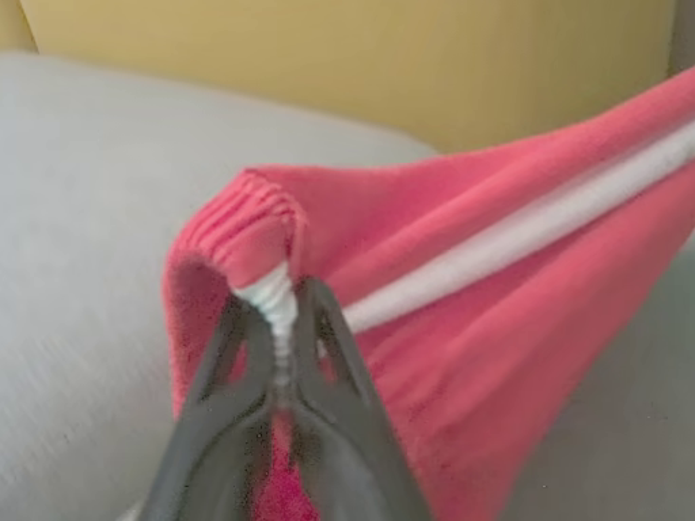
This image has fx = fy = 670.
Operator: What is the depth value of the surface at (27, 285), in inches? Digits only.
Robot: 17.8
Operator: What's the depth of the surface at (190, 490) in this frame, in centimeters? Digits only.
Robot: 6.8
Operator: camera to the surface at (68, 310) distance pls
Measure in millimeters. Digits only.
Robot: 431
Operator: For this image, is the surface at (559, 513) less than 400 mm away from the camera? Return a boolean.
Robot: True
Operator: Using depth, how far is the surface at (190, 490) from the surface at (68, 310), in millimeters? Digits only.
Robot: 401
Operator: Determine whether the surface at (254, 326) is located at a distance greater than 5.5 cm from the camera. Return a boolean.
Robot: True
